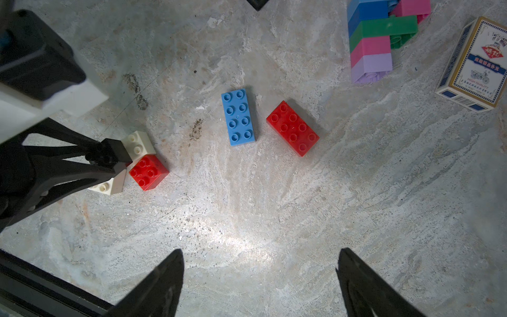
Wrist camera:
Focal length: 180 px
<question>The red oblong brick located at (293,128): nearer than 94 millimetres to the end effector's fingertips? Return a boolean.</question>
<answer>False</answer>
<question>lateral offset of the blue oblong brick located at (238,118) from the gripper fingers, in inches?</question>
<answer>1.0 inches left</answer>
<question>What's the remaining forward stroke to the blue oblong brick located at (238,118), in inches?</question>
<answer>6.1 inches</answer>
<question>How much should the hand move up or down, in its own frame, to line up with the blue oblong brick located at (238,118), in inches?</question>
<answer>1.1 inches up</answer>
